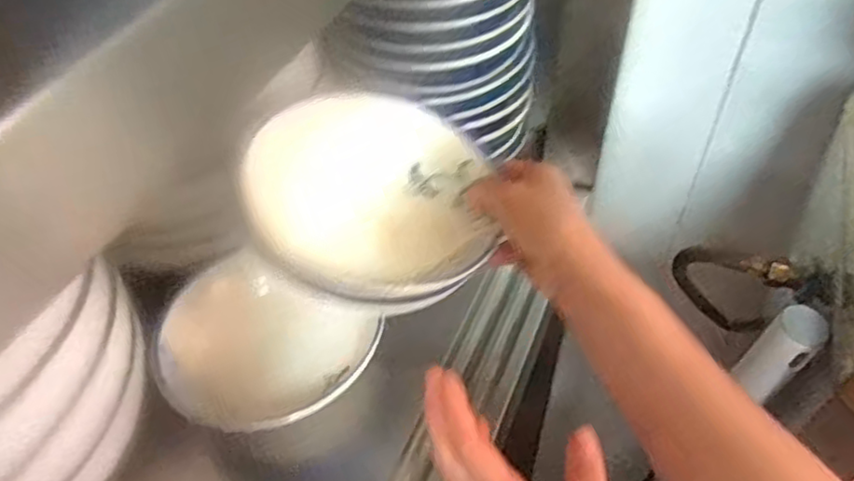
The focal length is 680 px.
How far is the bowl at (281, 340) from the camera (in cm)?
52.0
